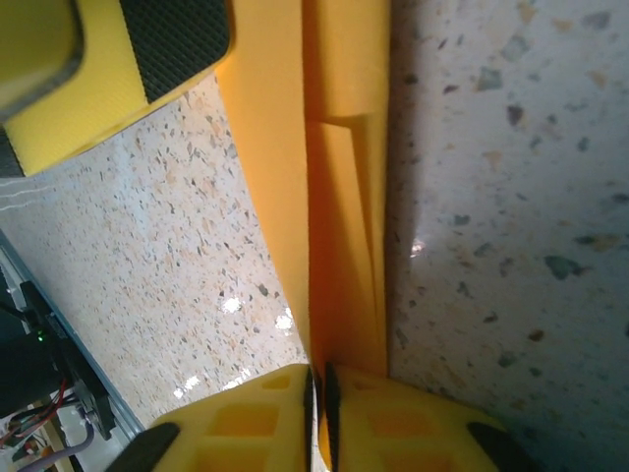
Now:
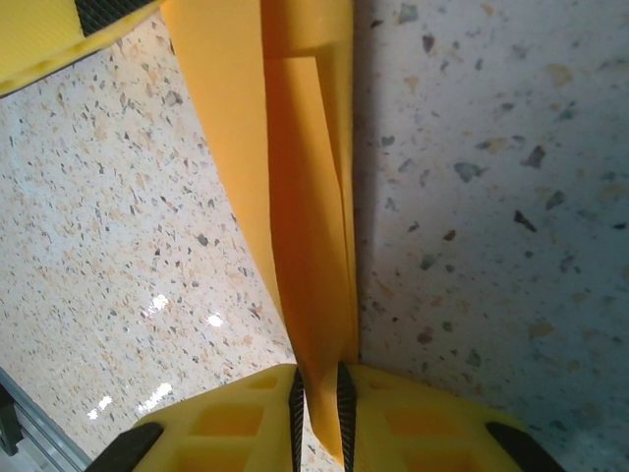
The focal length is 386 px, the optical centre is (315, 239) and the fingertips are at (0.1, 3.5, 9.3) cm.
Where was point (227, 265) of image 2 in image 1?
[286, 318]
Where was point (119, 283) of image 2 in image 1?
[189, 315]
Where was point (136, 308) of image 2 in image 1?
[203, 340]
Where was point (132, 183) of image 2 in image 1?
[198, 226]
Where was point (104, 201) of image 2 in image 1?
[175, 238]
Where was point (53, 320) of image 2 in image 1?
[136, 334]
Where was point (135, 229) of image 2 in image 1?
[201, 269]
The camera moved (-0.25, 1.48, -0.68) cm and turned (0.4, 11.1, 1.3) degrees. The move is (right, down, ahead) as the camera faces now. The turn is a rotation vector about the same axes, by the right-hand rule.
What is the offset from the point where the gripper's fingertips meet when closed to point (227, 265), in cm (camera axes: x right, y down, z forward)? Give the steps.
Same point in image 1: (286, 318)
Lens distortion: small
Corrected for the turn = (286, 318) rotated by (-0.4, -11.1, -1.3) degrees = (211, 325)
Parallax in y = 325 - 265 = 60 px
Pixels from centre = 325 - 239 = 86 px
Depth = (focal length * move down - pixels from centre * move ahead) / parallax = (386 * 1.48 - 86 * (-0.68)) / 60 = (571.28 - (-58.48)) / 60 = 629.76 / 60 = 10.5 cm
Right of the camera = (x - centre x) * depth / focal length = (227 - 315) * 10.5 / 386 = -2.4 cm
Down from the camera = (y - centre y) * depth / focal length = (265 - 239) * 10.5 / 386 = 0.7 cm
Offset = (right, down, depth) - fingertips = (-2.4, 0.7, 10.5) - (0.1, 3.5, 9.3) = (-2.5, -2.8, 1.2) cm
Would closing now pinch that exact spot? no
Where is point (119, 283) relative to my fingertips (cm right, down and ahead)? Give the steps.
Same point in image 1: (189, 315)
Lens distortion: small
Corrected for the turn = (189, 315) rotated by (-0.4, -11.1, -1.3) degrees = (101, 329)
Parallax in y = 329 - 283 = 46 px
Pixels from centre = 329 - 239 = 90 px
Depth = (focal length * move down - pixels from centre * move ahead) / parallax = (386 * 1.48 - 90 * (-0.68)) / 46 = (571.28 - (-61.2)) / 46 = 632.48 / 46 = 13.7 cm
Right of the camera = (x - centre x) * depth / focal length = (119 - 315) * 13.7 / 386 = -7.0 cm
Down from the camera = (y - centre y) * depth / focal length = (283 - 239) * 13.7 / 386 = 1.6 cm
Offset = (right, down, depth) - fingertips = (-7.0, 1.6, 13.7) - (0.1, 3.5, 9.3) = (-7.1, -1.9, 4.4) cm
Would closing now pinch that exact spot? no
